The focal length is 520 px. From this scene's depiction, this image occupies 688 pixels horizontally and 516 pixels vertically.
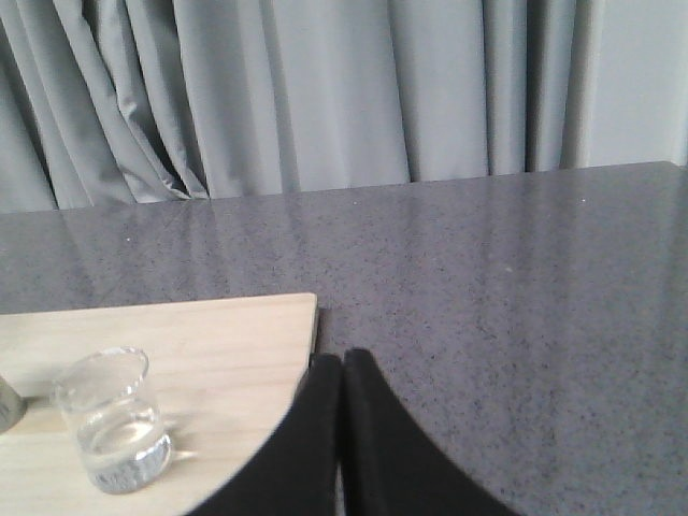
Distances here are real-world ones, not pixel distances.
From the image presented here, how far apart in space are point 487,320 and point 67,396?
0.297 m

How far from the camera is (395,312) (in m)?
0.447

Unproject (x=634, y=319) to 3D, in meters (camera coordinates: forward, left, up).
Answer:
(0.406, -0.219, -0.056)

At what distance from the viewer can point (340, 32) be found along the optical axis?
672mm

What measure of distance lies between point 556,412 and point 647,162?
53.6 centimetres

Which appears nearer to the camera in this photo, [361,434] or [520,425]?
[361,434]

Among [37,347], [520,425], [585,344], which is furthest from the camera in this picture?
[37,347]

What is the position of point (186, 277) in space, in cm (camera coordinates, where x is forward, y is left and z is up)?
(54.7, 16.7, -3.2)

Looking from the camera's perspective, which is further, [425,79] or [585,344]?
[425,79]

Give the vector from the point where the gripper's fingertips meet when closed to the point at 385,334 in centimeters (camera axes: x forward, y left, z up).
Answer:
(30.2, -2.9, -3.8)

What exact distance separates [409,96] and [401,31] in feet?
0.271

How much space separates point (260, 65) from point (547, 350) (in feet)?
1.762

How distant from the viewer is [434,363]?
14.93 inches

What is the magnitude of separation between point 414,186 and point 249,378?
0.447 metres

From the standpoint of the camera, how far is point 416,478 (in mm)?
69

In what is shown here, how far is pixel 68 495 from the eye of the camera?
283 mm

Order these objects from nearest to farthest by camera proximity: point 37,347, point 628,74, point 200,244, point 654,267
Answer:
1. point 37,347
2. point 654,267
3. point 200,244
4. point 628,74

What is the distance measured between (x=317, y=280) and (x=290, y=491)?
1.470 ft

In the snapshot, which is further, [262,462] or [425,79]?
[425,79]

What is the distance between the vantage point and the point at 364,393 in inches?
3.64

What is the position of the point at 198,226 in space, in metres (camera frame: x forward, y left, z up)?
(0.678, 0.192, 0.026)

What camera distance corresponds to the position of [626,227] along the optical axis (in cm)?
55.3

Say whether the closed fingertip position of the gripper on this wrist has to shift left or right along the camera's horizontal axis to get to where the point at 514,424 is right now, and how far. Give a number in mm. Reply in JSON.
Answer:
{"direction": "right", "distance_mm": 100}

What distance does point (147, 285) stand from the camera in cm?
54.0

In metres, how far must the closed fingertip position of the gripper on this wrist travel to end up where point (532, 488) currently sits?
0.211

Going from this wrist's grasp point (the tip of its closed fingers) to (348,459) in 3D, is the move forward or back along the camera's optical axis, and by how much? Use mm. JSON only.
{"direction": "back", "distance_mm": 26}

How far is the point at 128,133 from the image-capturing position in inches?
28.61
